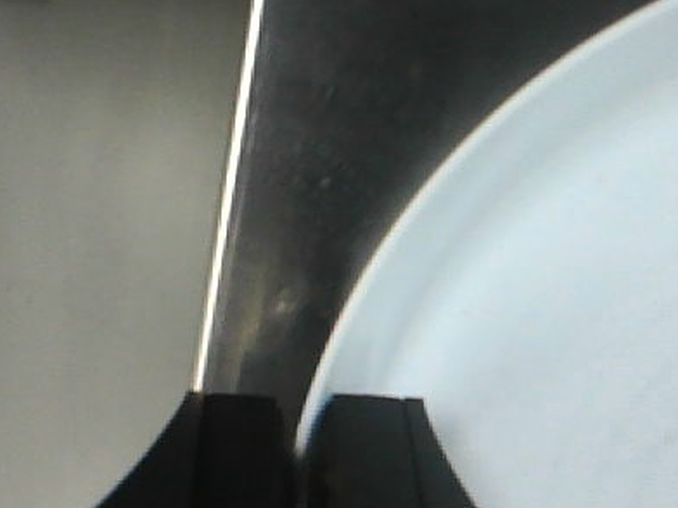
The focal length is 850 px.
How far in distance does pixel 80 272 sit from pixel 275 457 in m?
0.932

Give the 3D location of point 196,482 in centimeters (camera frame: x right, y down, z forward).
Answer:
(-1.6, 2.6, 9.5)

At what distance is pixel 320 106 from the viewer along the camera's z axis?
0.149 meters

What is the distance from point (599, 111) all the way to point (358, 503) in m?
0.074

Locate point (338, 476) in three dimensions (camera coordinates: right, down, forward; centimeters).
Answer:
(0.0, 2.6, 9.9)

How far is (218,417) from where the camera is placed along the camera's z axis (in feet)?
0.363

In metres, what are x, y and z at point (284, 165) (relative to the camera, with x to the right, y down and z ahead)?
(-0.010, -0.016, 0.149)

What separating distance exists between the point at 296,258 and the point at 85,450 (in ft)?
2.978

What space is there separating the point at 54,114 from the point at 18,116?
4.4 cm

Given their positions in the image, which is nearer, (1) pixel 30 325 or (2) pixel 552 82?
(2) pixel 552 82

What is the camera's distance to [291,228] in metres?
0.149

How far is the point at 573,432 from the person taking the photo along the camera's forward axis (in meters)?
0.136

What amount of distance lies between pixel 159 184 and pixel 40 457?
35.0cm

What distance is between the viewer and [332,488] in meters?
0.098

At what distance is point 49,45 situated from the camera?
99.7 cm

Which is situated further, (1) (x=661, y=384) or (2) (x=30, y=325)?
(2) (x=30, y=325)

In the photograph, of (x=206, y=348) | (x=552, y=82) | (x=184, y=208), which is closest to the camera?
(x=552, y=82)

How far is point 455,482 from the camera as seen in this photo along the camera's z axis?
0.101 metres

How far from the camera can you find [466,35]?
0.148 meters

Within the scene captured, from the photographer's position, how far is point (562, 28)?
147 mm

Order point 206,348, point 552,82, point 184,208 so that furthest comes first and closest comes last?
point 184,208 > point 206,348 > point 552,82

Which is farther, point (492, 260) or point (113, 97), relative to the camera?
point (113, 97)
